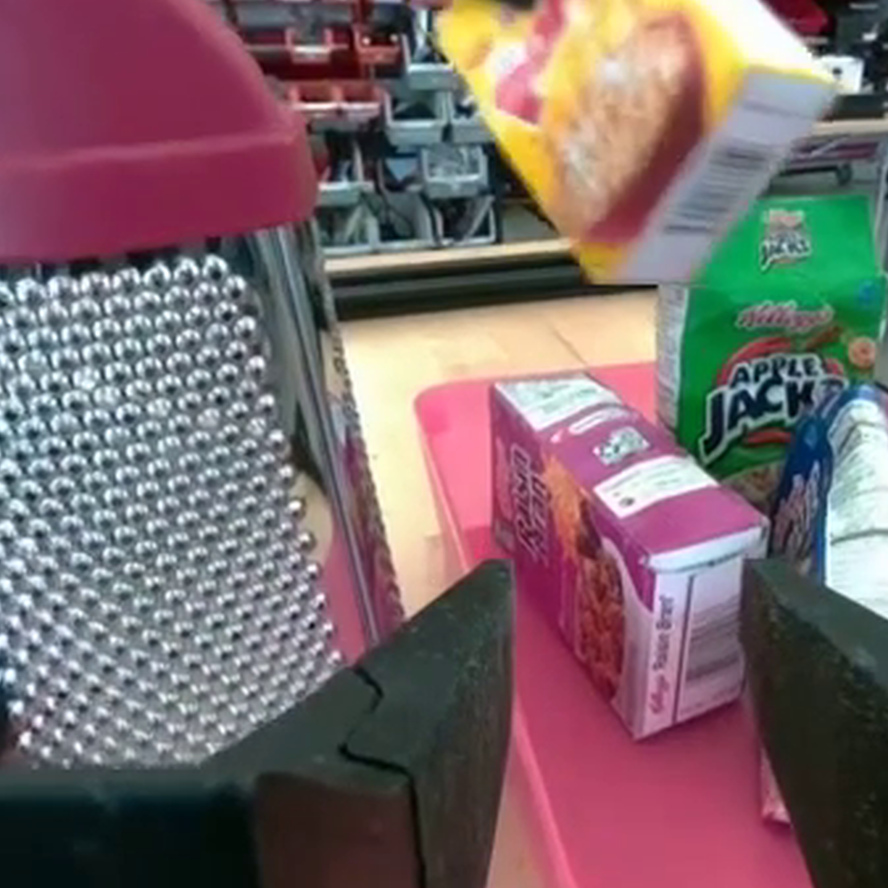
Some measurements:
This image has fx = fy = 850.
With the blue pack as the reference, the yellow box at (636, 80) lies to the left in the picture.
direction to move the pink-purple box at (615, 541) to reach the blue pack, left or right: right
The yellow box at (636, 80) lies, in relation to the green box at (781, 301), on the left side of it in the image.
Toward the pink-purple box at (615, 541), the yellow box at (636, 80) must move in the image in this vertical direction: down.
For the blue pack versus the green box at (781, 301) in the camera frame, the vertical direction is down.
